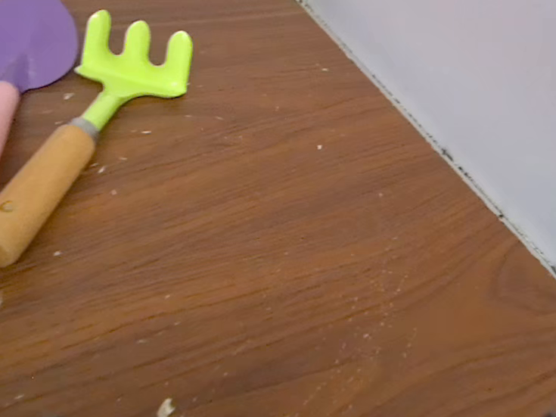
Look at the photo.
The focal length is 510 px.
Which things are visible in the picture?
Small green rake, purple object, pink object, wood-grain surface, pale panel, scattered crumbs

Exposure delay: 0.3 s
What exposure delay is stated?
0.3 s

What is the distance between the camera and pixel (138, 144) in m? Number only.
0.329

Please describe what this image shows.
A small hand rake with a wooden handle lies beside partly visible purple and pink items on a brown wood-grain surface scattered with crumbs, next to a pale panel.

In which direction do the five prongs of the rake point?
It has three prongs, not five; they point toward the top of the image.

Is pixel (205, 121) nearer the camera than pixel (19, 381), or is it the reverse?
pixel (19, 381)

